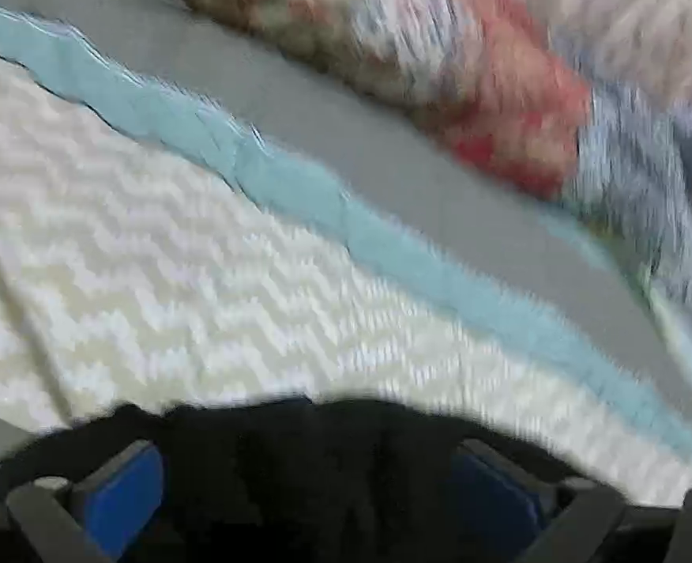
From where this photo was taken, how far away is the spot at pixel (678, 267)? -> 0.884 m
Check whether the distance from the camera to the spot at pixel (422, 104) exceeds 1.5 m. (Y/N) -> N
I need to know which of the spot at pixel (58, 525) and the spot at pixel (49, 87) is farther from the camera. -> the spot at pixel (49, 87)
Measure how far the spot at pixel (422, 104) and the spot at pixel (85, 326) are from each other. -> 0.526 m
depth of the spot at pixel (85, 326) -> 0.267 m
